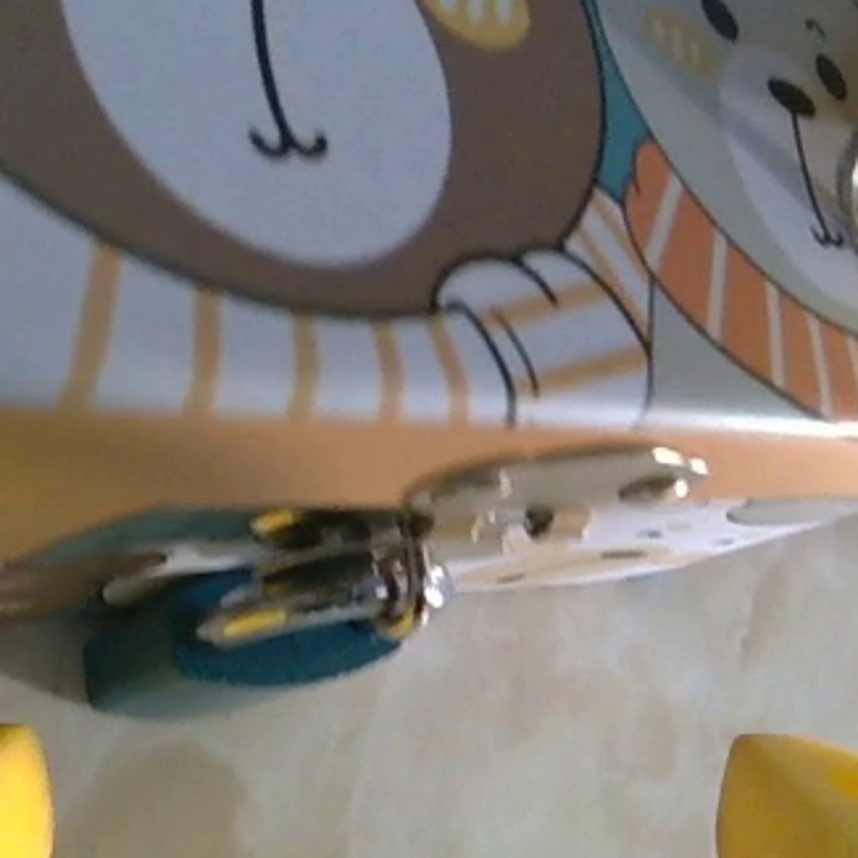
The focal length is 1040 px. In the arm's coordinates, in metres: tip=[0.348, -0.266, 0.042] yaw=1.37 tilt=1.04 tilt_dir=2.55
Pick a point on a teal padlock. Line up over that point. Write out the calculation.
Teal padlock: at (243, 619)
Going straight down, the gripper lands at: (251, 808)
Offset right in the image ≈ -0.017 m
Offset up in the image ≈ 0.012 m
Image right, in the arm's axes = (cos(yaw), sin(yaw)) = (cos(1.37), sin(1.37)) = (0.199, 0.980)
Image up, in the arm's axes = (-sin(yaw), cos(yaw)) = (-0.980, 0.199)
Move = offset right × image right + offset up × image up = -0.017 × (0.199, 0.980) + 0.012 × (-0.980, 0.199) = (-0.015, -0.014) m
Target = tip + move = (0.348, -0.266) + (-0.015, -0.014) = (0.333, -0.280) m
Length of the move = √((-0.015)² + (-0.014)²) = 0.021 m
Lined up before the move (within 0.02 m)? 0.021 ≥ 0.02, so no
